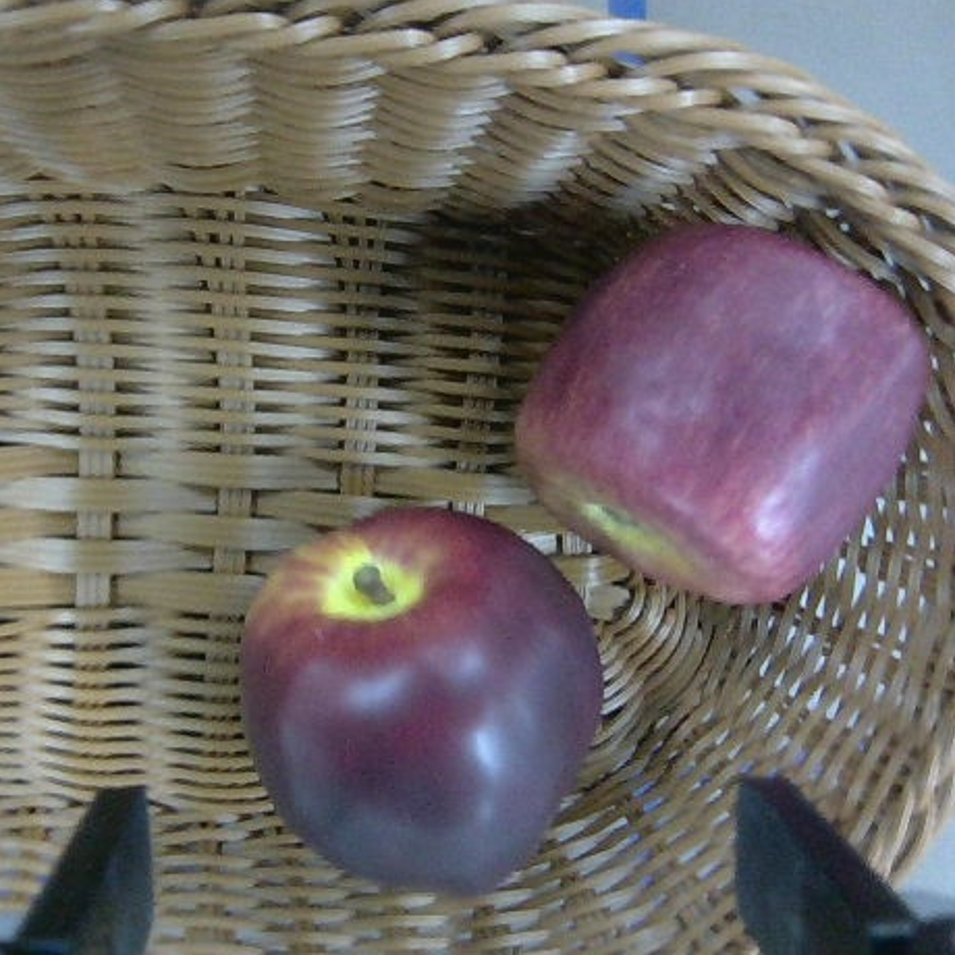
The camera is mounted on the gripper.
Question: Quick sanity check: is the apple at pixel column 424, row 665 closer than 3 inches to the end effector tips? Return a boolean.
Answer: true

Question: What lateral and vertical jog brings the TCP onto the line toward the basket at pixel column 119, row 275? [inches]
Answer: Go 2.8 inches to the left and 3.7 inches up.

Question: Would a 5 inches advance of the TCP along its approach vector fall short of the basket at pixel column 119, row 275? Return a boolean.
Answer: false

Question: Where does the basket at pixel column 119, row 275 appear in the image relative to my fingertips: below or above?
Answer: In the image, the basket at pixel column 119, row 275 is above the fingertips.

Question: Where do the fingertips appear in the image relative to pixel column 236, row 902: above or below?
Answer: The fingertips appear above pixel column 236, row 902 in the image.

